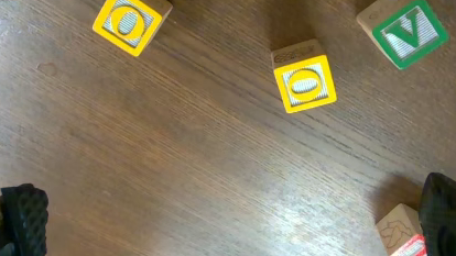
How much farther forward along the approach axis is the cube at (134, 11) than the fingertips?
About 0.119 metres along the axis.
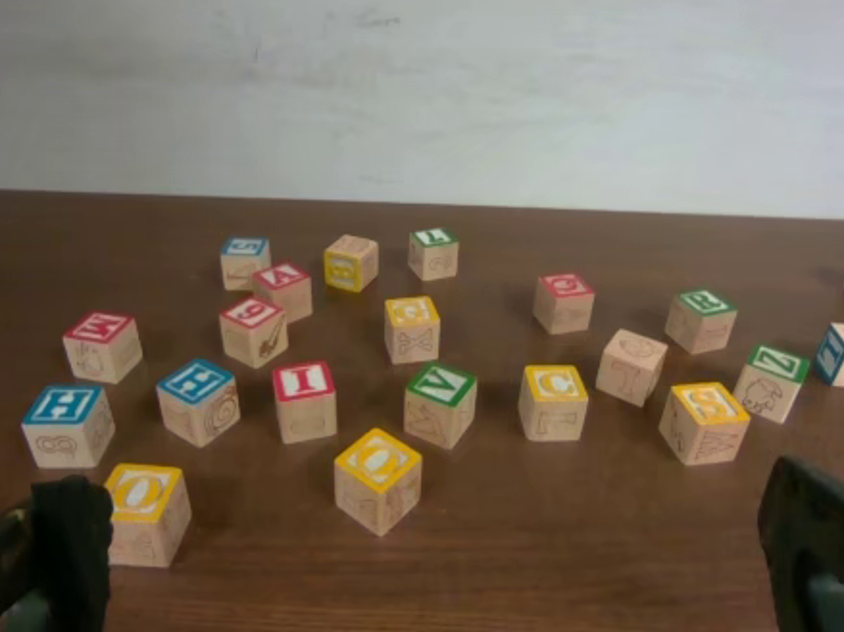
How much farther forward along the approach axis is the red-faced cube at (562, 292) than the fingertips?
About 0.319 metres along the axis.
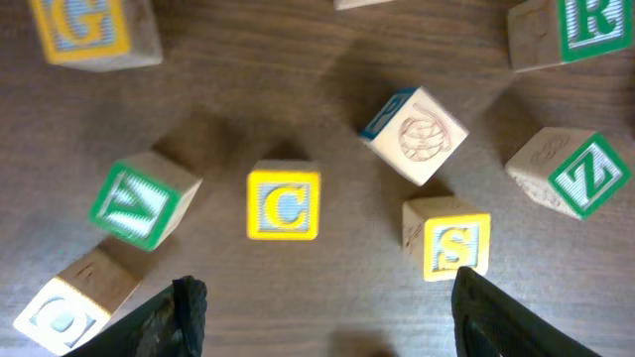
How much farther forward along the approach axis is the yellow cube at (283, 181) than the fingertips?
About 0.049 metres along the axis.
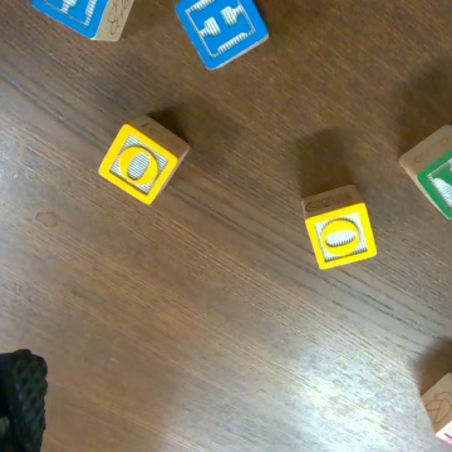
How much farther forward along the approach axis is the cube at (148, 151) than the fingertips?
About 0.119 metres along the axis.
